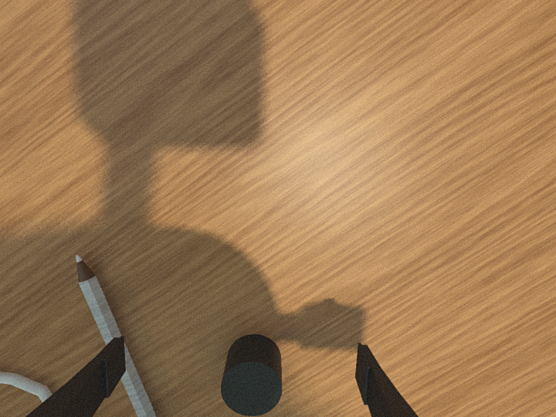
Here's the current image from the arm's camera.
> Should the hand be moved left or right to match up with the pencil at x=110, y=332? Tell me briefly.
Looks like left.
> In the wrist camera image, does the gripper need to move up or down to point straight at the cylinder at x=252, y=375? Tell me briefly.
Down.
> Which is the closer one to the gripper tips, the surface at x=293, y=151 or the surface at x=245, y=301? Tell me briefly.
the surface at x=245, y=301
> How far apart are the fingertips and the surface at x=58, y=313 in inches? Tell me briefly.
Close to 3.9in.
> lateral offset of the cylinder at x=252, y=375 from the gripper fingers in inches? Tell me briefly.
Approximately 0.1in right.
